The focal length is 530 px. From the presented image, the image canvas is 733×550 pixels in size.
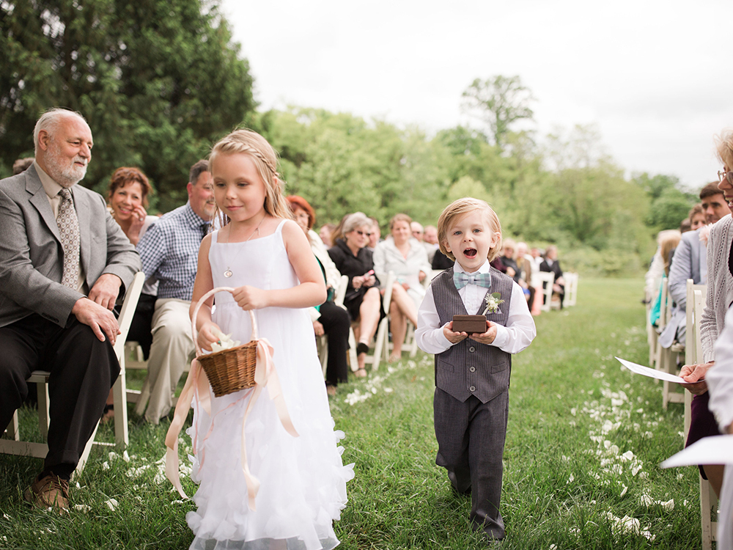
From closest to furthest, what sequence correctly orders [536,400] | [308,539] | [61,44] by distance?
[308,539] → [536,400] → [61,44]

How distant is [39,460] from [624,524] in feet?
11.1

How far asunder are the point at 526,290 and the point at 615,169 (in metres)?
40.0

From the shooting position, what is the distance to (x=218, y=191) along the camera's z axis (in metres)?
2.31

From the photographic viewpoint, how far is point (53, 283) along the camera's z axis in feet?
10.3

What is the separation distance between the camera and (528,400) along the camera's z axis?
15.9 feet

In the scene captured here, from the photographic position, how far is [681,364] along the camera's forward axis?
5935mm

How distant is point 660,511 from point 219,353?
2.37m

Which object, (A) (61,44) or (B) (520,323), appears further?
(A) (61,44)

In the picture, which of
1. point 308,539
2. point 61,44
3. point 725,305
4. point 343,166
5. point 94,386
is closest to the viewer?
point 308,539

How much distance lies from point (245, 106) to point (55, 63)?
265 inches

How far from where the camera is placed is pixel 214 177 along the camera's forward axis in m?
2.31

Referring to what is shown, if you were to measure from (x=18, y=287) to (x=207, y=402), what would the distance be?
1618mm

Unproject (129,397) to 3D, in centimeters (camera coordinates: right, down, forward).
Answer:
(-199, 102, 451)

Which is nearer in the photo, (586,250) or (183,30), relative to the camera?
(183,30)

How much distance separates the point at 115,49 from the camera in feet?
61.3

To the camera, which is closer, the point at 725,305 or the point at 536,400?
the point at 725,305

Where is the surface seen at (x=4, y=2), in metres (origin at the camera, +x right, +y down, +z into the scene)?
(-11.04, -8.31, 16.51)

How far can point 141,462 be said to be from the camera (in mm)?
3383

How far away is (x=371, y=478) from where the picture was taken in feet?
10.5

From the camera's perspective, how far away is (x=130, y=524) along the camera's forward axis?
2.55 metres

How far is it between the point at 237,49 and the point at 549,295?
1571 centimetres

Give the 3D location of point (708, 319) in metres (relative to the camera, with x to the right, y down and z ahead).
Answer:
(1.80, 0.23, 2.77)
